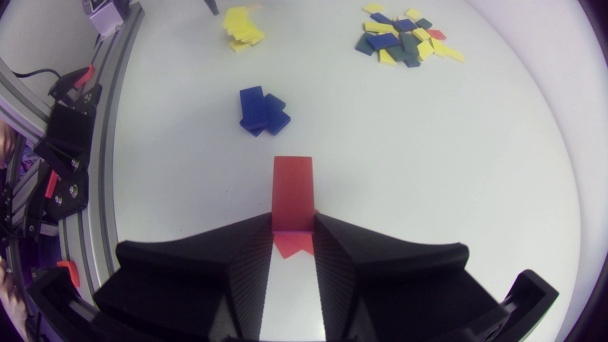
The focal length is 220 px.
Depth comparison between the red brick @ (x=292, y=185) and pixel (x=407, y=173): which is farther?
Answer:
That would be pixel (x=407, y=173).
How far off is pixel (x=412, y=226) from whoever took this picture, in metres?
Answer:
Close to 0.163 m.
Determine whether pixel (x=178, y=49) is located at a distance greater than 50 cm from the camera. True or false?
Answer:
False.
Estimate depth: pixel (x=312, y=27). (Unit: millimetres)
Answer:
That's 251 mm.
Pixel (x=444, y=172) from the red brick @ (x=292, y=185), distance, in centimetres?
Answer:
About 15.8 cm apart.
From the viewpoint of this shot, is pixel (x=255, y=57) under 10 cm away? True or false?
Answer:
False.
